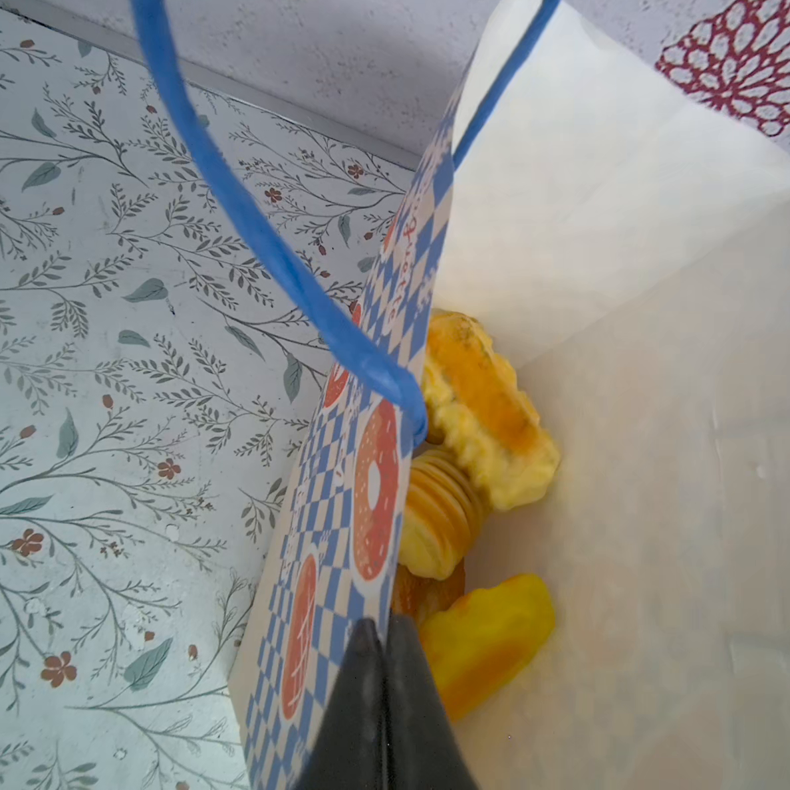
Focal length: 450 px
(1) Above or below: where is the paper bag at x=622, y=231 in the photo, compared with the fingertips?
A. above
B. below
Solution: A
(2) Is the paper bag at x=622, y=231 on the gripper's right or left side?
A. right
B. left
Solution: A
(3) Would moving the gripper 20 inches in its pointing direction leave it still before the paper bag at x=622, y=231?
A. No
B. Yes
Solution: A
